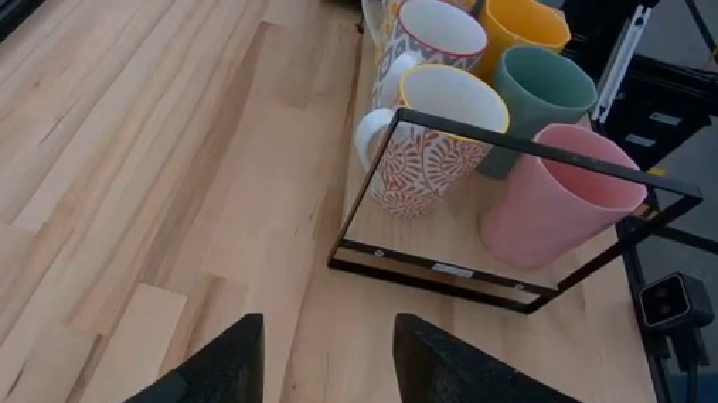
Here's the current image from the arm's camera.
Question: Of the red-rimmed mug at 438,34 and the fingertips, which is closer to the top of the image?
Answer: the red-rimmed mug at 438,34

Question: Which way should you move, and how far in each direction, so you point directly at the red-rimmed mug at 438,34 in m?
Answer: 0.113 metres to the right; 0.103 metres up

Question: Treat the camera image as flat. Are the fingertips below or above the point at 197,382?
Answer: above

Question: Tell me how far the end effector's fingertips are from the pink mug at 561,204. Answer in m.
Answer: 0.290 metres

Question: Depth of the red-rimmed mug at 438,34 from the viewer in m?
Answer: 0.395 metres

